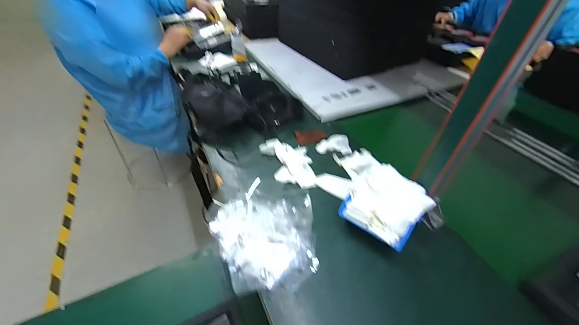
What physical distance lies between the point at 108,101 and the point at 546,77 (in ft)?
6.31

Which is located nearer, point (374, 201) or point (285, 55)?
point (374, 201)

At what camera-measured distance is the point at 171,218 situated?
157.2 cm

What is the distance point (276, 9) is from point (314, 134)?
2.647 ft

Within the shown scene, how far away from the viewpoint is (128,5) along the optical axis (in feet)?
3.46

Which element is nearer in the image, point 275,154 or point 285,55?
point 275,154

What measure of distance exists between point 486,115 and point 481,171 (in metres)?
0.65

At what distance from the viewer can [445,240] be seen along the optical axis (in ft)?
1.73

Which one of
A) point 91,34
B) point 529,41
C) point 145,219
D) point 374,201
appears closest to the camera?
point 529,41

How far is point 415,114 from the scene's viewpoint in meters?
1.04

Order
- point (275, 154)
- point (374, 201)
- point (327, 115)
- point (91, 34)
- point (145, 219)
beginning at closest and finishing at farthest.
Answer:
point (374, 201), point (275, 154), point (327, 115), point (91, 34), point (145, 219)

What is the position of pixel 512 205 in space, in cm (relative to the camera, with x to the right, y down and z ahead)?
(71.6, 13.8, 83.8)

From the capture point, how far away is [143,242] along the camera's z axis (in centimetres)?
150.8

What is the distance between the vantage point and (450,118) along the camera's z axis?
42.1 cm

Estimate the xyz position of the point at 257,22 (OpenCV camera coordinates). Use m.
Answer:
(-0.154, -0.676, 1.254)

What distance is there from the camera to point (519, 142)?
80.2 cm

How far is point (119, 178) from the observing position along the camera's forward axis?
1625 millimetres

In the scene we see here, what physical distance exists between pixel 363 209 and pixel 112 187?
1.66 m

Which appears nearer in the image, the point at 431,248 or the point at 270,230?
the point at 270,230

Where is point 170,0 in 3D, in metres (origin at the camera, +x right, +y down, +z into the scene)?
(-0.609, -0.832, 1.336)

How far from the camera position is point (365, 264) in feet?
2.12

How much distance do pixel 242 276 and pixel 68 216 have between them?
1.46 metres

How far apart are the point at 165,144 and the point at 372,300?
118.1cm
